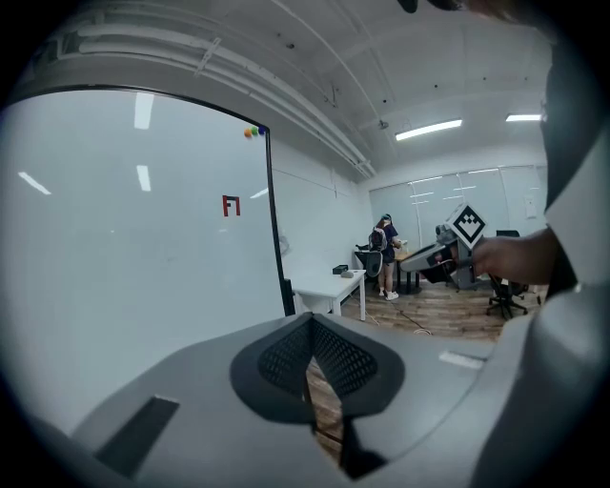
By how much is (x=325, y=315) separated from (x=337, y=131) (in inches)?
96.17

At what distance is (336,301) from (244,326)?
3.644 ft

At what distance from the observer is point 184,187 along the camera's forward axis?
26.3 centimetres

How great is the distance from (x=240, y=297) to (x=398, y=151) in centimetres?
436.2

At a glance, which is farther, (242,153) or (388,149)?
(388,149)

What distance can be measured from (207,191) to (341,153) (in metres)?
2.703

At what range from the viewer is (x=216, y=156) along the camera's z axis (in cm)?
32.3

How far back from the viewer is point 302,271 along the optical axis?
72.94 inches

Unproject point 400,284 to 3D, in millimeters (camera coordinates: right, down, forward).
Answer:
(2161, 945, 2897)

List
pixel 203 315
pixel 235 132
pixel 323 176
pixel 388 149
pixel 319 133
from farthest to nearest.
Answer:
pixel 388 149
pixel 323 176
pixel 319 133
pixel 235 132
pixel 203 315

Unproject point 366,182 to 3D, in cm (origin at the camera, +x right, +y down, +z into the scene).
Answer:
(162.5, -165.5, 357.1)

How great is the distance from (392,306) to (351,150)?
2.847 m

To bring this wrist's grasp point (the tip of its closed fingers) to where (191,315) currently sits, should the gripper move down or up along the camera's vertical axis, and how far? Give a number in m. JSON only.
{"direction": "down", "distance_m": 0.109}

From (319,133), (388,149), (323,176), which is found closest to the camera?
(319,133)

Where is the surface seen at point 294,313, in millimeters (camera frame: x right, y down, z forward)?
(-45, 252, 489)

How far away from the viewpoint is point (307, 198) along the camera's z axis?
2.050 metres

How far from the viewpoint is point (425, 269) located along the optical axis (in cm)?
25.9

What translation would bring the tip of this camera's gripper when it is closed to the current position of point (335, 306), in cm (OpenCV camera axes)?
(27.8, 55.9, 120.5)

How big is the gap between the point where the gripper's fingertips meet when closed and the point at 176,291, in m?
0.320

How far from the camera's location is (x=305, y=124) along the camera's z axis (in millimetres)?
1580

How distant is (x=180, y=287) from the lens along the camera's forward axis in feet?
0.813

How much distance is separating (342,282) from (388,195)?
289.3 centimetres

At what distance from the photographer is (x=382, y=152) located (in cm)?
315.0

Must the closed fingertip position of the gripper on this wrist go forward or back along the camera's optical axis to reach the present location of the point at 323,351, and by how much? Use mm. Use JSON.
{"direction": "back", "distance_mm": 23}

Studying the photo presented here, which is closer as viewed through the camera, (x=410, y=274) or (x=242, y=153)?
(x=242, y=153)

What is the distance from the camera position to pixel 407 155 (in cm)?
282.2

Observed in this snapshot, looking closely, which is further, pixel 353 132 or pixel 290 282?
pixel 353 132
